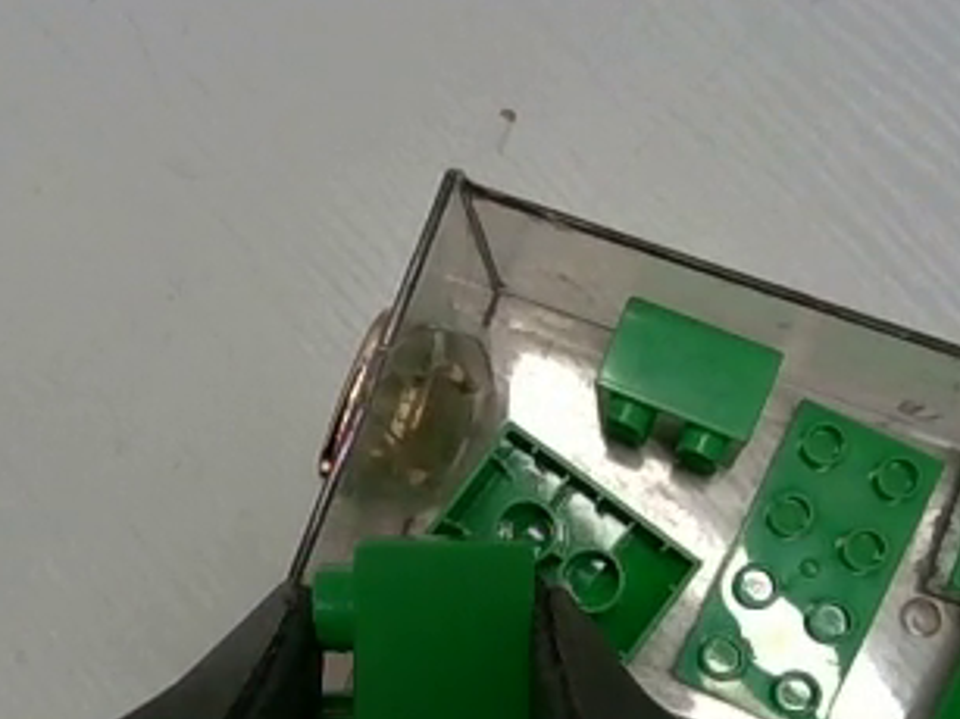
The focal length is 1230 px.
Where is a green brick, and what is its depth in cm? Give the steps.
Location: (836, 514)
Edges: (744, 704), (875, 430)
Span in pixels = sqrt((875 - 744)**2 + (704 - 430)**2) = 304 px
Physical span ~ 6.1 cm
Distance = focal length * physical span / span in pixels = 1230 * 6.1 / 304 = 24.7 cm
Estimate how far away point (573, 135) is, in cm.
27.8
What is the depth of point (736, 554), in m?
0.249
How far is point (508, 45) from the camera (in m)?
0.283
